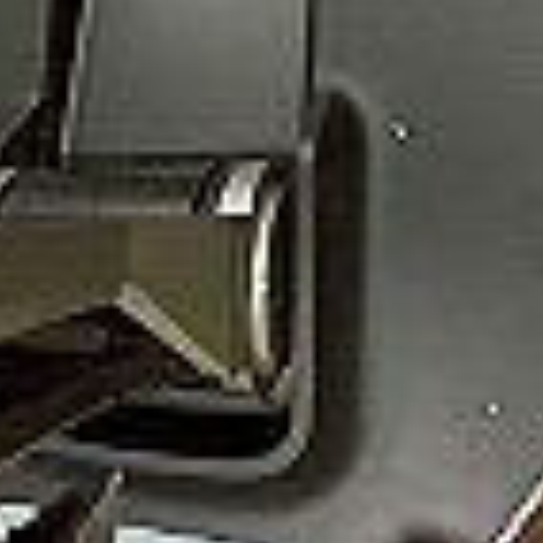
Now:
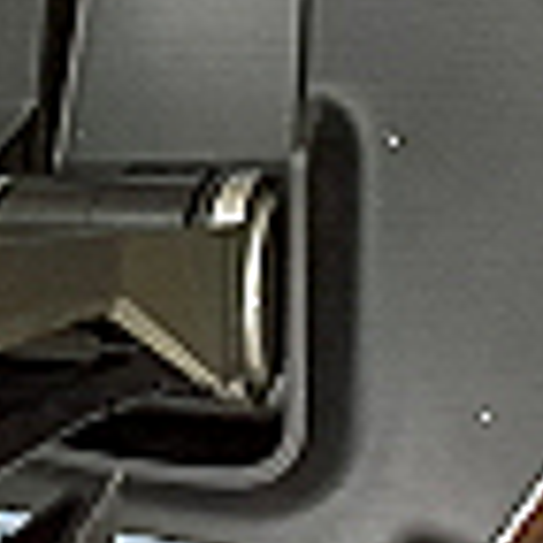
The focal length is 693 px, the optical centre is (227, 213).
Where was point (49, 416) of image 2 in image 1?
[54, 408]
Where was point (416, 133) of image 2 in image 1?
[424, 125]
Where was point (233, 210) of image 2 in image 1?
[240, 202]
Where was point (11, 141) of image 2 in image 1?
[18, 133]
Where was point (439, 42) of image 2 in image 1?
[447, 31]
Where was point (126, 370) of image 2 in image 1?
[132, 362]
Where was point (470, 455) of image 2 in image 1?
[477, 448]
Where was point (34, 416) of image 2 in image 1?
[38, 408]
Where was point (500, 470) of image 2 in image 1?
[507, 463]
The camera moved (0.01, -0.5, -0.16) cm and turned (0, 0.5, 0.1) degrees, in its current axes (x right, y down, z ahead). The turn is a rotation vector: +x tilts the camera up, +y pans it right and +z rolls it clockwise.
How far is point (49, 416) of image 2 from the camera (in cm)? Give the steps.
Match in image 1: (54, 408)
Lens distortion: small
Without the rotation = (54, 408) rotated by (0, -0.5, -0.1) degrees = (48, 409)
Shift in y = 409 - 416 = -7 px, too small to triangulate
Depth ~ 21.8 cm
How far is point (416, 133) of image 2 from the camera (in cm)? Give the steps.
Match in image 1: (424, 125)
Lens distortion: small
Without the rotation = (424, 125) rotated by (0, -0.5, -0.1) degrees = (417, 125)
Shift in y = 125 - 133 = -8 px, too small to triangulate
Depth ~ 38.6 cm
